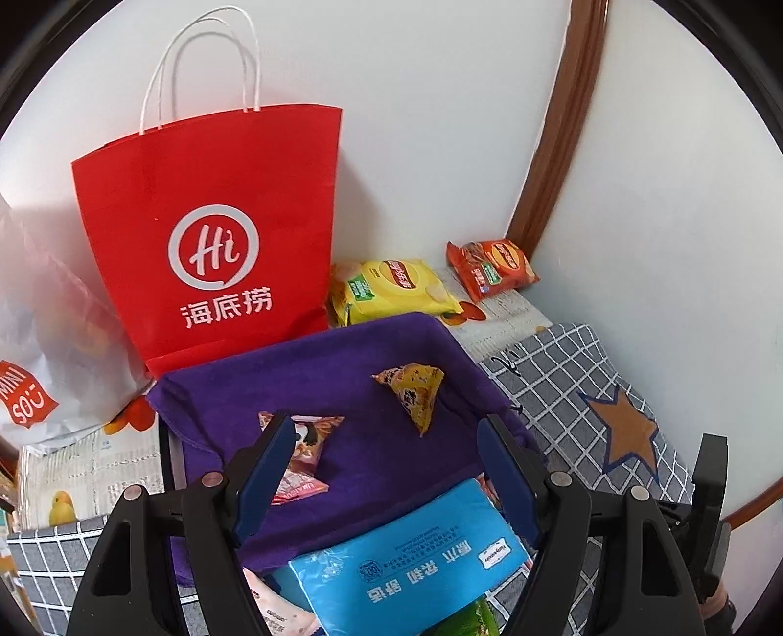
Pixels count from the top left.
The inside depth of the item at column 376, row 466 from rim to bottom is 3.2 cm.
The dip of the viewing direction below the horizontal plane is 38°.
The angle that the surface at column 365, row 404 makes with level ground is 2°.
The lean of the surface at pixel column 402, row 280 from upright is 74°.
